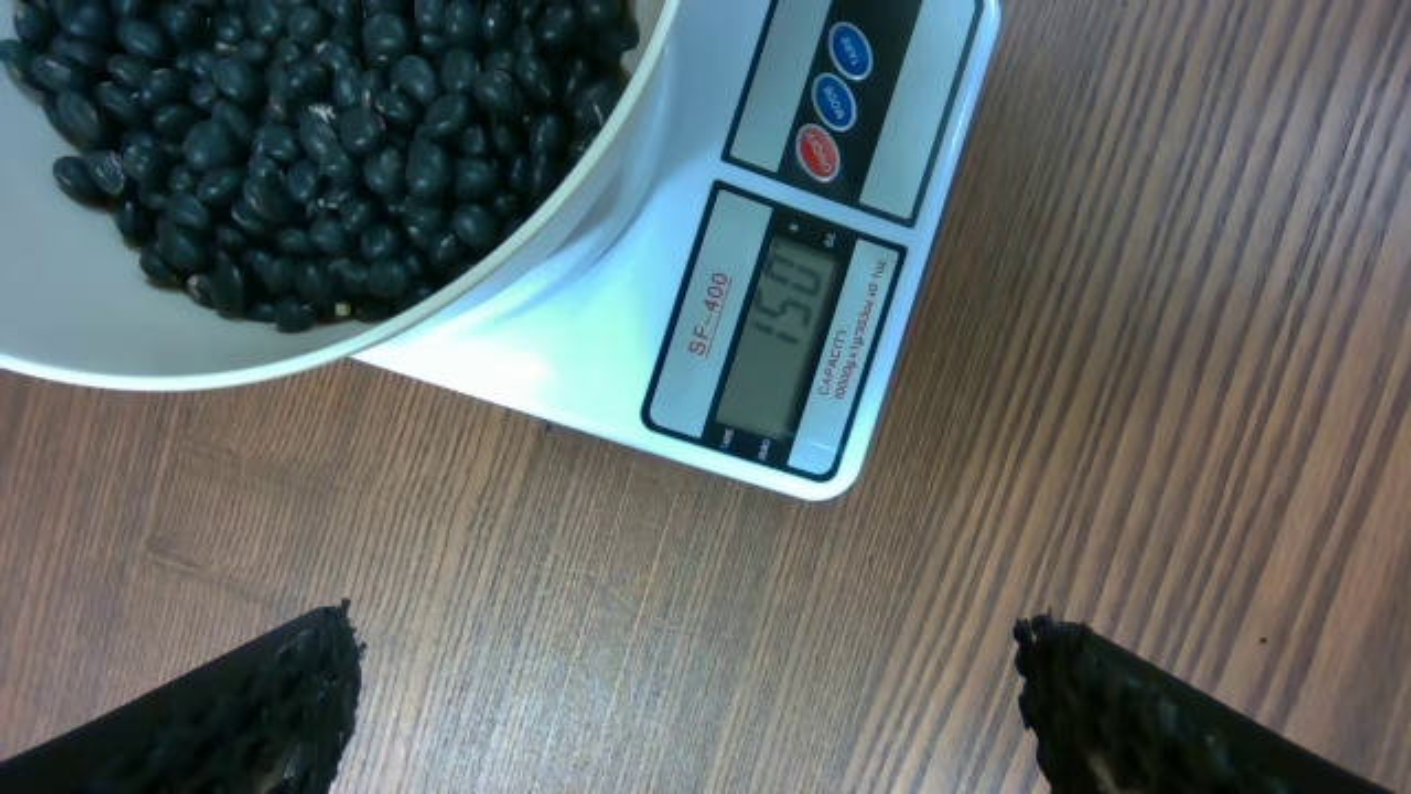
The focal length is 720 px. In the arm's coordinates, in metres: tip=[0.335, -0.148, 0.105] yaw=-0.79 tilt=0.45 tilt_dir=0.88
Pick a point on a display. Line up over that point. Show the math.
Display: at (785, 320)
Spot straight below the gripper: (722, 512)
Gap right in the picture ≈ 0.017 m
Gap up in the picture ≈ 0.054 m
Picture right, in the arm's axes = (cos(yaw), sin(yaw)) = (cos(-0.79), sin(-0.79)) = (0.704, -0.710)
Picture up, in the arm's axes = (-sin(yaw), cos(yaw)) = (0.710, 0.704)
Move = gap right × picture right + gap up × picture up = 0.017 × (0.704, -0.710) + 0.054 × (0.710, 0.704) = (0.050, 0.026) m
Target = tip + move = (0.335, -0.148) + (0.050, 0.026) = (0.385, -0.122) m
Distance to move = √(0.050² + 0.026²) = 0.056 m
Lined up already (within 0.02 m)? 0.056 ≥ 0.02, so no
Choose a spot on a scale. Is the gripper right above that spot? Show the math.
Scale: at (693, 340)
Spot straight below the gripper: (722, 512)
Gap right in the picture ≈ -0.007 m
Gap up in the picture ≈ 0.048 m
Picture right, in the arm's axes = (cos(yaw), sin(yaw)) = (cos(-0.79), sin(-0.79)) = (0.704, -0.710)
Picture up, in the arm's axes = (-sin(yaw), cos(yaw)) = (0.710, 0.704)
Move = gap right × picture right + gap up × picture up = -0.007 × (0.704, -0.710) + 0.048 × (0.710, 0.704) = (0.029, 0.039) m
Target = tip + move = (0.335, -0.148) + (0.029, 0.039) = (0.364, -0.109) m
Distance to move = √(0.029² + 0.039²) = 0.049 m
Lined up (within 0.02 m)? 0.049 ≥ 0.02, so no
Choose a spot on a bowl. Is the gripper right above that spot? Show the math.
Bowl: at (104, 331)
Spot straight below the gripper: (722, 512)
Gap right in the picture ≈ -0.110 m
Gap up in the picture ≈ 0.044 m
Picture right, in the arm's axes = (cos(yaw), sin(yaw)) = (cos(-0.79), sin(-0.79)) = (0.704, -0.710)
Picture up, in the arm's axes = (-sin(yaw), cos(yaw)) = (0.710, 0.704)
Move = gap right × picture right + gap up × picture up = -0.110 × (0.704, -0.710) + 0.044 × (0.710, 0.704) = (-0.046, 0.109) m
Target = tip + move = (0.335, -0.148) + (-0.046, 0.109) = (0.289, -0.039) m
Distance to move = √((-0.046)² + 0.109²) = 0.118 m
Lined up (within 0.02 m)? 0.118 ≥ 0.02, so no
